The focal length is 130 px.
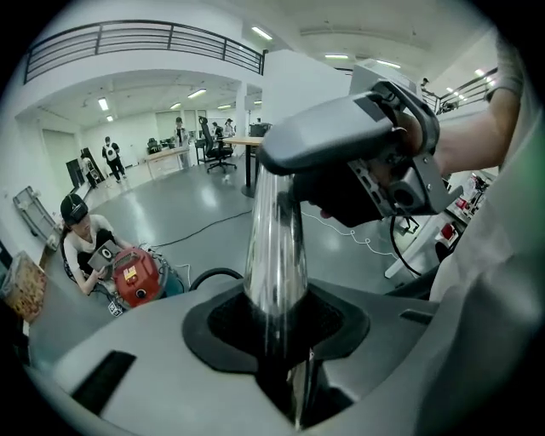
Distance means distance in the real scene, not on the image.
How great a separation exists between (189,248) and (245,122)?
4121 millimetres

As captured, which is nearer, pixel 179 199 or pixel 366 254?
pixel 366 254

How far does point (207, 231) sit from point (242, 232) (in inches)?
13.93

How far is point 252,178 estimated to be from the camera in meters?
2.377

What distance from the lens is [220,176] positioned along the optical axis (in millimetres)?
2376

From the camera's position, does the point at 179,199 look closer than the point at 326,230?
No

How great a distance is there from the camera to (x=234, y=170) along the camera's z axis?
2.678 metres

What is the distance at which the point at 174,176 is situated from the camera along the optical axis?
2.352 meters

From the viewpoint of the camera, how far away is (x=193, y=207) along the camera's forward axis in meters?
1.502

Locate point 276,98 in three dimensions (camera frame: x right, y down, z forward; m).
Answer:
(0.115, -3.729, 3.242)

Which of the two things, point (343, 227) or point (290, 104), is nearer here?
point (343, 227)

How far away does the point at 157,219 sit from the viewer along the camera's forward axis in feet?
4.104

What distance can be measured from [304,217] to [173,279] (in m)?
1.370

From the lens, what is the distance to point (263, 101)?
11.545 ft

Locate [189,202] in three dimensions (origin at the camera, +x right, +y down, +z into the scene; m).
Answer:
(-1.139, -0.187, 1.583)

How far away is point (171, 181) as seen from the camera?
83.71 inches

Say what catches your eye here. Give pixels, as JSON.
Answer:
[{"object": "grey handle bend", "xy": [341, 140]}]

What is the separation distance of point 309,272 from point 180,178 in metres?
2.846
